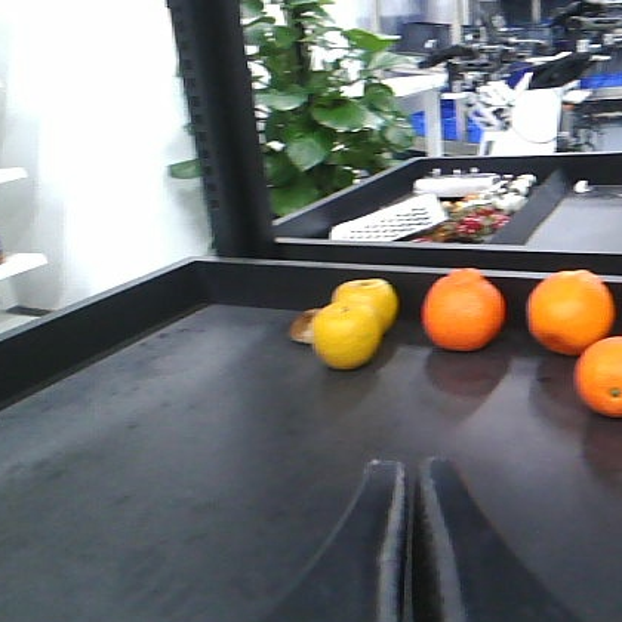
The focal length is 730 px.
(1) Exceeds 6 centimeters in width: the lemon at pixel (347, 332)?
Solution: Yes.
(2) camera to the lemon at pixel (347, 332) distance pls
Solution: I'd estimate 836 millimeters.
